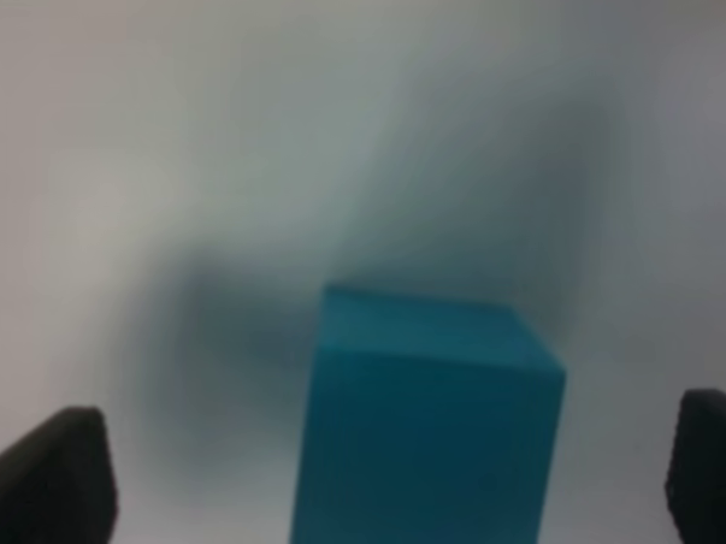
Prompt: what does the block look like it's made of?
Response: maybe plastic or painted wood

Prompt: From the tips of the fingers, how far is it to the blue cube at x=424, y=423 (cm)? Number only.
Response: 1.6

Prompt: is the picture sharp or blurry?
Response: it's pretty blurry, with soft edges all over.

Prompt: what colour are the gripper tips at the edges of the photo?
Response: black

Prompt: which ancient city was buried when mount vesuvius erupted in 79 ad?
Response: pompeii was buried by that eruption, along with nearby towns like herculaneum.

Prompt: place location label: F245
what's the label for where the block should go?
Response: the label for where it should go is F245.

